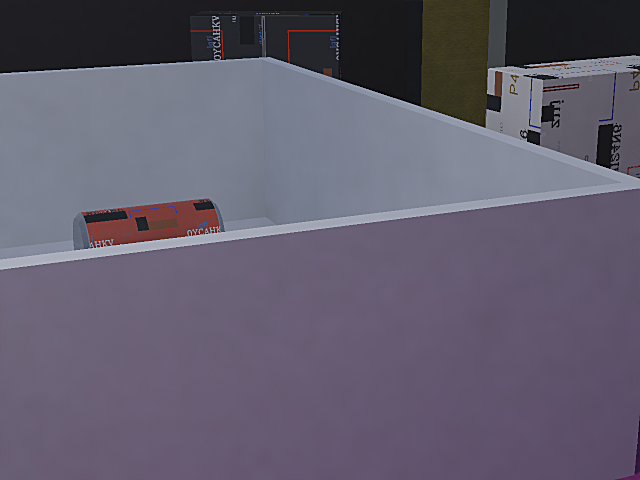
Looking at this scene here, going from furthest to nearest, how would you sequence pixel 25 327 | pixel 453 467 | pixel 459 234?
pixel 453 467 → pixel 459 234 → pixel 25 327

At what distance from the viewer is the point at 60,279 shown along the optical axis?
42.9 centimetres

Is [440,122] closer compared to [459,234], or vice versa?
[459,234]

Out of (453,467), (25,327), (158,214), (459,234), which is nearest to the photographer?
(25,327)

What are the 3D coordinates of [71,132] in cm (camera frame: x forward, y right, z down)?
(99.8, -24.0, -10.4)

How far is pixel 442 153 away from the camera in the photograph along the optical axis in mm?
724

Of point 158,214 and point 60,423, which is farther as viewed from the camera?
point 158,214

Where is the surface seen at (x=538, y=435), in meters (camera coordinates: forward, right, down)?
(0.553, 0.117, 0.105)

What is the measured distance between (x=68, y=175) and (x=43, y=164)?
0.086 ft

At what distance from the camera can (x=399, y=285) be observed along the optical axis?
0.493 m

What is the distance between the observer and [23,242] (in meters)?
1.009

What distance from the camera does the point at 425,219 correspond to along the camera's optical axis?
1.605ft

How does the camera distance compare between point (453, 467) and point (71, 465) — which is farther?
point (453, 467)

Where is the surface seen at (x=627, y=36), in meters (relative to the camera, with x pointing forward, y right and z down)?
(1.245, 0.371, -0.246)

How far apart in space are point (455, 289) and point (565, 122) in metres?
0.242

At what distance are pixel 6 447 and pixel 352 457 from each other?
0.546 feet

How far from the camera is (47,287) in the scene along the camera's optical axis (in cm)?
42.7

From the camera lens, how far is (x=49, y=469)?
0.450m

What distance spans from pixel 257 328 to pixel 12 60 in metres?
1.058

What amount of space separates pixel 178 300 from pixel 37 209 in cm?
59.6

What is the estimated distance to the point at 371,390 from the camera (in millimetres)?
504

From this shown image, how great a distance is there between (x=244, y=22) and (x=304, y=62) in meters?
0.080

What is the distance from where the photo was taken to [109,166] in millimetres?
1021
